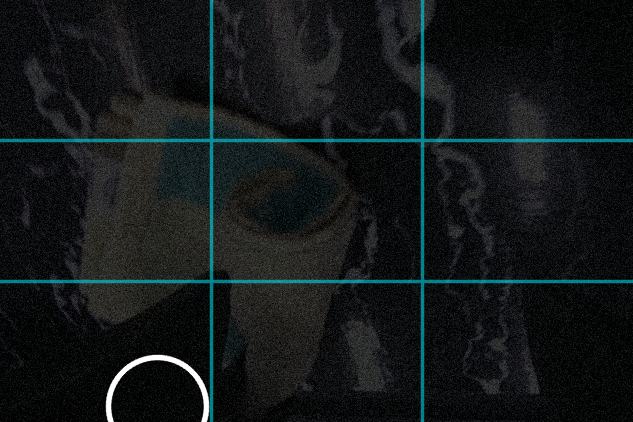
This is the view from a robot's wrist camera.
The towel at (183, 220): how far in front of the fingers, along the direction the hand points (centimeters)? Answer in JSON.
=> {"result_cm": 9.0}
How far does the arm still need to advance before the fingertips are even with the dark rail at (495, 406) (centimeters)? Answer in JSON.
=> {"result_cm": 4.1}
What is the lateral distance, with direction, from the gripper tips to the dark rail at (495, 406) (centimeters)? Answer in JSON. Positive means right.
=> {"right_cm": 6.4}
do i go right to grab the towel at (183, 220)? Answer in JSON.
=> {"result": false}
